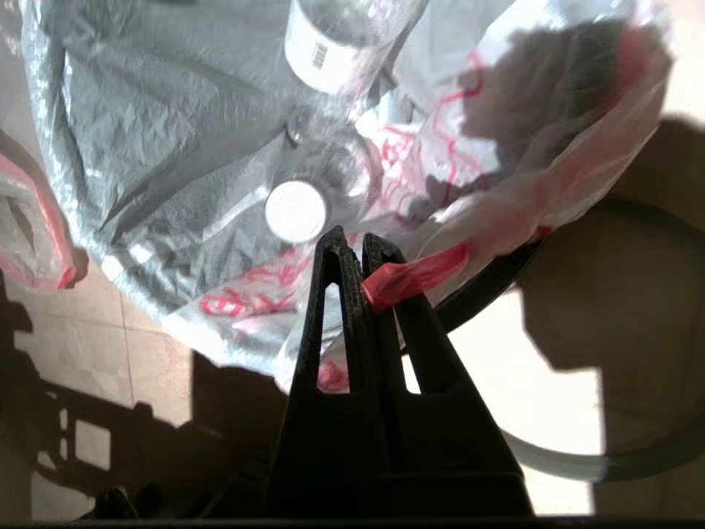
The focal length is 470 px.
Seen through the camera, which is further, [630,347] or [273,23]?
[630,347]

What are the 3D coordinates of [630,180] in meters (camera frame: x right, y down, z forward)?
(0.225, -0.068, 0.399)

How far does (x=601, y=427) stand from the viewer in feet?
1.471

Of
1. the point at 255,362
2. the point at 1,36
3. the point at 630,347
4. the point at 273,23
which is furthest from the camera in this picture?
the point at 1,36

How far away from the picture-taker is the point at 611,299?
0.424m

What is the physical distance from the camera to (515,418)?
0.475m

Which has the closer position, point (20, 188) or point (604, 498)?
point (604, 498)

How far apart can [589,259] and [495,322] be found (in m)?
0.100

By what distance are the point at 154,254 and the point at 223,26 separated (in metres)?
0.128

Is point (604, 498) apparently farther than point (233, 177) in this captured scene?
Yes

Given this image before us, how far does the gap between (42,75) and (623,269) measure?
0.439 m

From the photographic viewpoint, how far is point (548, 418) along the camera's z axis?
464 mm

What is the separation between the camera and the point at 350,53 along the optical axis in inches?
10.24

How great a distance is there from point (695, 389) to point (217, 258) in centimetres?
41.0

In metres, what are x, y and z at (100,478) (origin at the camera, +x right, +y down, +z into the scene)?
(-0.378, 0.320, 0.678)

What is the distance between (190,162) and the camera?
280mm

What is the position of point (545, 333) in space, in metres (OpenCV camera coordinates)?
(0.177, 0.064, 0.449)

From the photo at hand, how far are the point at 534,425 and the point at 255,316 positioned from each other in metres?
0.352

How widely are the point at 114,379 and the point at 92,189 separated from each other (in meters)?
0.480

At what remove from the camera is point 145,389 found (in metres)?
0.617

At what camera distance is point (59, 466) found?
70.1 centimetres

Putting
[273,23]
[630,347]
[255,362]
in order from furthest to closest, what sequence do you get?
[630,347] > [273,23] > [255,362]

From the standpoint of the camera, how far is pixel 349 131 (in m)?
0.346
